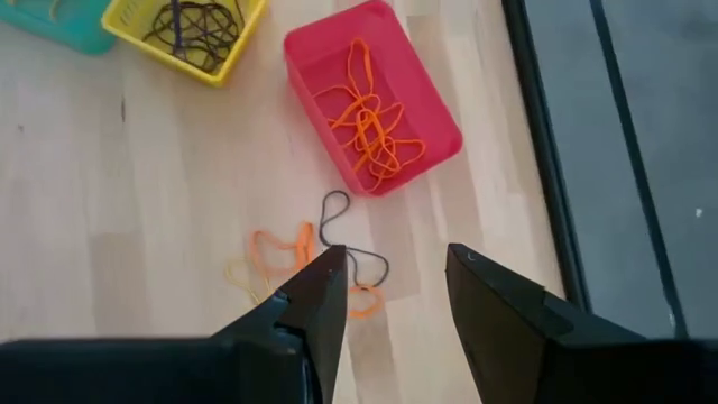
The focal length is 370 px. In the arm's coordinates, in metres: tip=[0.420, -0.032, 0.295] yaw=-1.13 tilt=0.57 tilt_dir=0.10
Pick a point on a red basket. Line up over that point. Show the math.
Red basket: at (318, 43)
Spot straight below the gripper: (309, 266)
Gap right in the image ≈ -0.002 m
Gap up in the image ≈ 0.237 m
Image right, in the arm's axes = (cos(yaw), sin(yaw)) = (cos(-1.13), sin(-1.13)) = (0.427, -0.904)
Image up, in the arm's axes = (-sin(yaw), cos(yaw)) = (0.904, 0.427)
Move = gap right · image right + gap up · image up = -0.002 · (0.427, -0.904) + 0.237 · (0.904, 0.427) = (0.213, 0.103) m
Target = tip + move = (0.420, -0.032) + (0.213, 0.103) = (0.633, 0.071) m
Length of the move = √(0.213² + 0.103²) = 0.237 m
Already lined up (within 0.02 m)? 0.237 ≥ 0.02, so no
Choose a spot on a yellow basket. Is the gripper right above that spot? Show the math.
Yellow basket: at (128, 17)
Spot straight below the gripper: (309, 266)
Gap right in the image ≈ -0.185 m
Gap up in the image ≈ 0.234 m
Image right, in the arm's axes = (cos(yaw), sin(yaw)) = (cos(-1.13), sin(-1.13)) = (0.427, -0.904)
Image up, in the arm's axes = (-sin(yaw), cos(yaw)) = (0.904, 0.427)
Move = gap right · image right + gap up · image up = -0.185 · (0.427, -0.904) + 0.234 · (0.904, 0.427) = (0.133, 0.267) m
Target = tip + move = (0.420, -0.032) + (0.133, 0.267) = (0.553, 0.235) m
Length of the move = √(0.133² + 0.267²) = 0.298 m
Lined up (within 0.02 m)? 0.298 ≥ 0.02, so no
